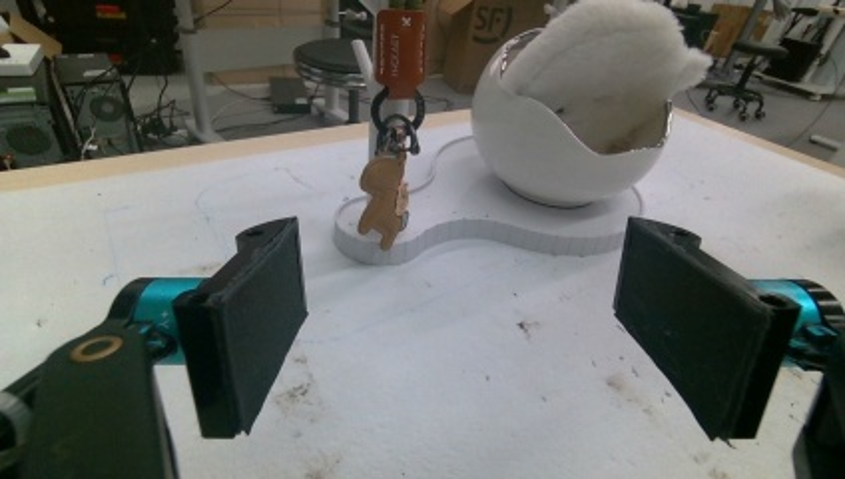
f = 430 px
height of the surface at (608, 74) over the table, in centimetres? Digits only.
11.1
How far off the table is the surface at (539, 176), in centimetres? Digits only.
4.4
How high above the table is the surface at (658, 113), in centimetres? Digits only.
8.1
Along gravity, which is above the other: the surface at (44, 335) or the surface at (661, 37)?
surface at (661, 37)
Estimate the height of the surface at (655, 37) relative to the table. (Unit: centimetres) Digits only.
13.4
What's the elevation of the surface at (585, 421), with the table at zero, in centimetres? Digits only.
0.0
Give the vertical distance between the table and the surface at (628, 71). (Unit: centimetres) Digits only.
11.4
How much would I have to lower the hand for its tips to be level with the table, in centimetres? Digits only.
9.6
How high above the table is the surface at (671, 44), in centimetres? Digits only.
13.1
